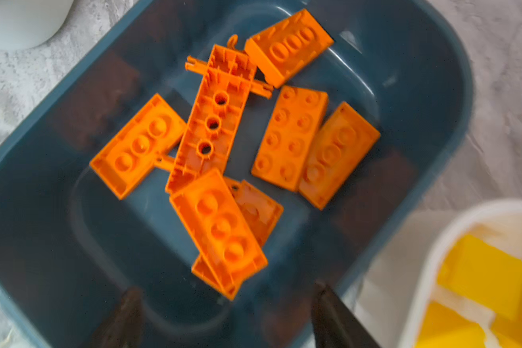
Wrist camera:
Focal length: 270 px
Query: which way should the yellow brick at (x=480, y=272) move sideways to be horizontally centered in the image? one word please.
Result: Left.
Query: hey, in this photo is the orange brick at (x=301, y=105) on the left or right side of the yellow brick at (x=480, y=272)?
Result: Left.
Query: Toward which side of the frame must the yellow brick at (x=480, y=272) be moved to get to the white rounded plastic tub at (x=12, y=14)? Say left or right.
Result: Left.
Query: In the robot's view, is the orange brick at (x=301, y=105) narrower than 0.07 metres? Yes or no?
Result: Yes.
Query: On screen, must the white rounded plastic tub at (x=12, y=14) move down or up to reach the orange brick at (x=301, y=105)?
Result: Down.
